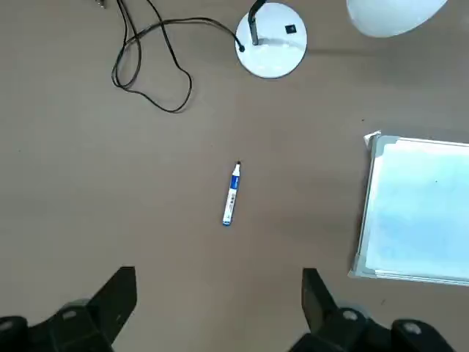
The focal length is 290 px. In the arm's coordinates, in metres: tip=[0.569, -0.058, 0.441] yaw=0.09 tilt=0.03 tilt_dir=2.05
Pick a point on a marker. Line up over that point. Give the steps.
Marker: at (231, 193)
Going straight down, the gripper lands at: (238, 184)
Gap right in the picture: about -0.015 m
Gap up in the picture: about -0.019 m
Picture right, in the arm's axes = (cos(yaw), sin(yaw)) = (cos(0.09), sin(0.09)) = (0.996, 0.090)
Picture up, in the arm's axes = (-sin(yaw), cos(yaw)) = (-0.090, 0.996)
Move = gap right * picture right + gap up * picture up = -0.015 * (0.996, 0.090) + (-0.019) * (-0.090, 0.996) = (-0.013, -0.020) m
New position = tip + move = (0.569, -0.058) + (-0.013, -0.020) = (0.556, -0.078) m
Distance to move = sqrt((-0.013)^2 + (-0.020)^2) = 0.024 m
Lined up before the move (within 0.02 m)? 0.024 >= 0.02, so no
